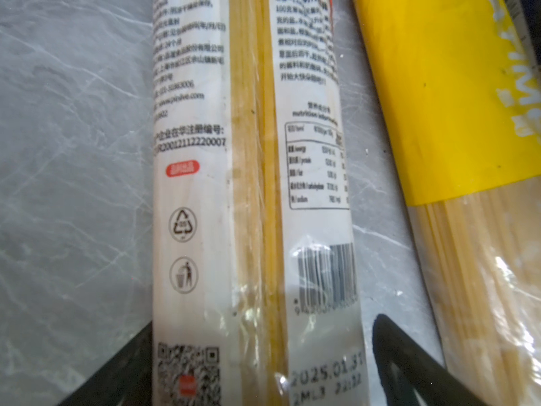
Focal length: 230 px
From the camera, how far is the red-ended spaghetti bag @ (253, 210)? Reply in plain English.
The depth of the red-ended spaghetti bag @ (253, 210) is 78 mm.

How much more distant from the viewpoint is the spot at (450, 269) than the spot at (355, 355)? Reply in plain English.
The range offset of the spot at (450, 269) beyond the spot at (355, 355) is 24 mm.

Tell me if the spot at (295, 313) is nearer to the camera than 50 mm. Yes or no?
No.

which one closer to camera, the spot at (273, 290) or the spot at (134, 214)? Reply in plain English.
Checking the spot at (273, 290) against the spot at (134, 214), the one with less depth is the spot at (273, 290).

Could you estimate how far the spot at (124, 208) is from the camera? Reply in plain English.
As far as I can tell, the spot at (124, 208) is 103 mm from the camera.

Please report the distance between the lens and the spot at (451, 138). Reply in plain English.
The depth at the spot at (451, 138) is 96 mm.

